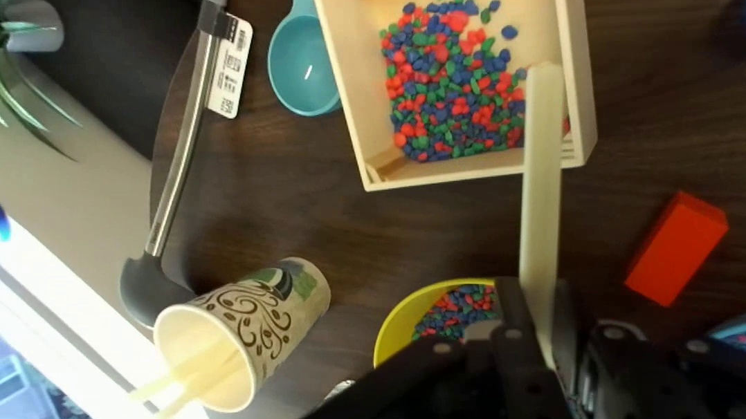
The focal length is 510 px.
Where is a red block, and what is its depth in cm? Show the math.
Position in the image: (678, 248)
Edges: (639, 294), (708, 202)
Size in pixels = √((708 − 639)² + (294 − 202)²) = 115 px
Physical size ≈ 6.5 cm
Depth = focal length × physical size / size in pixels = 510 × 6.5 / 115 = 28.8 cm
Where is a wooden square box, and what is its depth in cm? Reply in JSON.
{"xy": [578, 87], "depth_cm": 25.2}
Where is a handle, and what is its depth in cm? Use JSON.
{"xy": [540, 205], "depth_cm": 15.4}
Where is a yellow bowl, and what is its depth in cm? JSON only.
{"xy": [398, 321], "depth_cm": 34.5}
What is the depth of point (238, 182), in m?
0.428
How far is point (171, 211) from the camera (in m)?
0.406
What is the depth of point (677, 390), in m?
0.098
